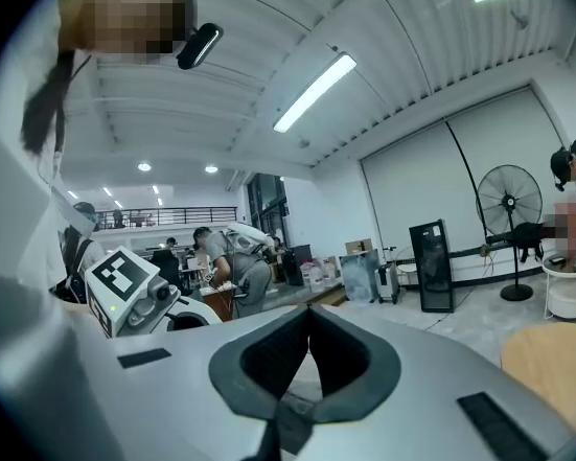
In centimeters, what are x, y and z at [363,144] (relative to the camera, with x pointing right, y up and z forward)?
(142.5, 168.3, 259.2)

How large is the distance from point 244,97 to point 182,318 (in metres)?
2.336

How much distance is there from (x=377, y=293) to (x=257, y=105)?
332.9cm

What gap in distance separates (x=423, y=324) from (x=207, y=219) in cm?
770.8

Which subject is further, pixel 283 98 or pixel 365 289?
pixel 365 289

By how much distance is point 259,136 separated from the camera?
239.7cm

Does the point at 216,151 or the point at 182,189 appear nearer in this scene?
the point at 216,151

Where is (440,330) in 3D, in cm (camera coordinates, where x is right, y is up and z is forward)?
(145.8, -102.0, 95.4)

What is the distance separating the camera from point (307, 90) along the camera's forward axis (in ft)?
4.180

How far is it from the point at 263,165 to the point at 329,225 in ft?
6.367

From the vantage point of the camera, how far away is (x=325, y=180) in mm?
3530

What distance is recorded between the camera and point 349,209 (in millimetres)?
3069

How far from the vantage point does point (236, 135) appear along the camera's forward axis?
2.289 metres

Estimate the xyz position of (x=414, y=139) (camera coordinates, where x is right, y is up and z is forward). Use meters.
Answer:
(2.188, 1.633, 1.995)

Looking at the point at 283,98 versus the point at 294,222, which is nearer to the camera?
the point at 283,98

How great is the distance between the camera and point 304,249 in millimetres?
3597

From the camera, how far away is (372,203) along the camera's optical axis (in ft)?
9.295

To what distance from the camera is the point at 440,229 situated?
123.1 cm

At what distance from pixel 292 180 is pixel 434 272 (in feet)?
13.459

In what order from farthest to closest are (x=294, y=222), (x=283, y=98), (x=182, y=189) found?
(x=182, y=189) > (x=294, y=222) > (x=283, y=98)

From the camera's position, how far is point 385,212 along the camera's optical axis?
263.8 centimetres

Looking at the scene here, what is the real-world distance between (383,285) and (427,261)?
32.07 inches

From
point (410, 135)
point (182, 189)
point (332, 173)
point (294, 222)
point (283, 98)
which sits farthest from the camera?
point (182, 189)
